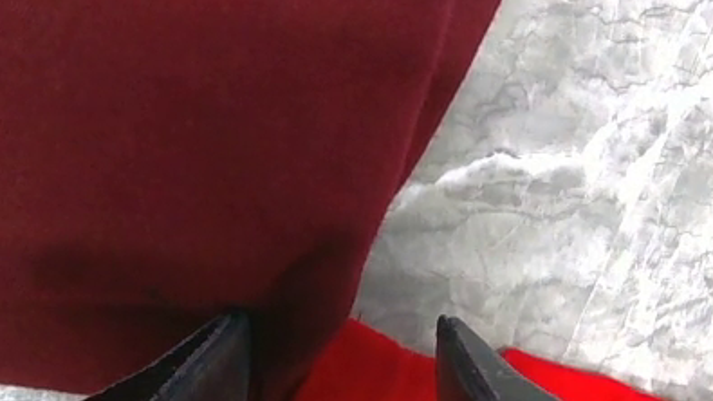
- Please indicate whether the maroon cloth at pixel (129, 62) is to the left or right of the robot's gripper in the image. Return JSON.
- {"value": "left"}
- Would a 2 inches forward shift leave the gripper's fingertips short of the maroon cloth at pixel (129, 62)? Return JSON.
- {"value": false}
